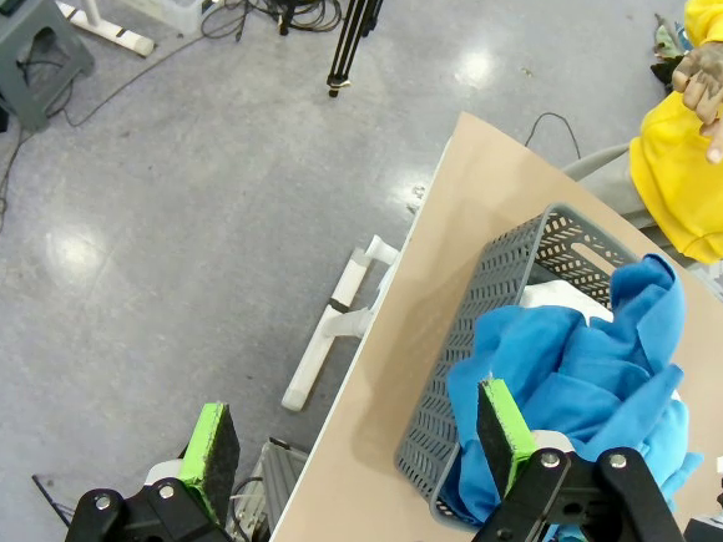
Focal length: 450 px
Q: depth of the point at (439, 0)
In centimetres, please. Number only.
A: 160.7
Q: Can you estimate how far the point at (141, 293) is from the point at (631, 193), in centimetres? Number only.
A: 127.7
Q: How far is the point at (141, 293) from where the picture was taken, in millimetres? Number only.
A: 1209
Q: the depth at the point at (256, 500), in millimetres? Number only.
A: 1125
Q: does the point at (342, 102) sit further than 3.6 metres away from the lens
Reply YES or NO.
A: NO
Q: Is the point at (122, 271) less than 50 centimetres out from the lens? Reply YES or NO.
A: NO
